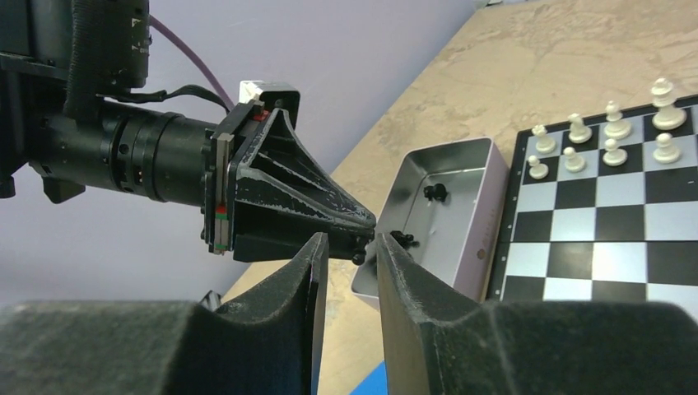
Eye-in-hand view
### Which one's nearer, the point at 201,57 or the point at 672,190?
The point at 672,190.

